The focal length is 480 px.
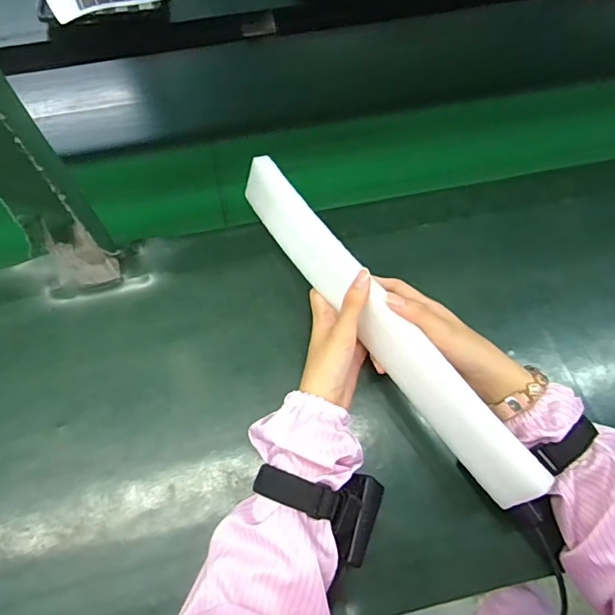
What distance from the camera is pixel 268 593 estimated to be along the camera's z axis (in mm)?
352

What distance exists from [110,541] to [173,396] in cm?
13.3

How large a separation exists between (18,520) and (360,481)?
0.304m

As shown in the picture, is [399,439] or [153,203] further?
[153,203]

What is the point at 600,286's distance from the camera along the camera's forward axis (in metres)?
0.520

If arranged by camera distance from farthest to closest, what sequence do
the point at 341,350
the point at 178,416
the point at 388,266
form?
1. the point at 388,266
2. the point at 178,416
3. the point at 341,350

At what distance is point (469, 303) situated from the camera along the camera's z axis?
1.688ft

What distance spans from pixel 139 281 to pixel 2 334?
0.471ft

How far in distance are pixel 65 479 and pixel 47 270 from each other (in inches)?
8.20

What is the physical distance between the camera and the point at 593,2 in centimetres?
72.5

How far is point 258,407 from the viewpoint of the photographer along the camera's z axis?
46.2 cm

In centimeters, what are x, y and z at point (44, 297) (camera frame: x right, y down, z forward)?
(-27.0, -1.0, 48.6)

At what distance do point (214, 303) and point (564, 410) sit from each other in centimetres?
33.3

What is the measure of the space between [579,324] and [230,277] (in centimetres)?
36.1

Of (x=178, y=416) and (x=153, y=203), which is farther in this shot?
(x=153, y=203)

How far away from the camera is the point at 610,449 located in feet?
1.369

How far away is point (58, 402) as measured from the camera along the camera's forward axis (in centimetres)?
45.8

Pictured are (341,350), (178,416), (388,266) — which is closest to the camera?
(341,350)

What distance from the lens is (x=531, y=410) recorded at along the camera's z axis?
41.0cm

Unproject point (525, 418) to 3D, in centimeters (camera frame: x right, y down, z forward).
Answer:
(18.1, 9.3, 41.0)

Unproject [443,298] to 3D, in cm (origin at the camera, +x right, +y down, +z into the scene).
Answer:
(14.5, -1.0, 52.1)

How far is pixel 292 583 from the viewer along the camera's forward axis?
35.3 centimetres

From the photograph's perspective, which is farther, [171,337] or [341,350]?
[171,337]
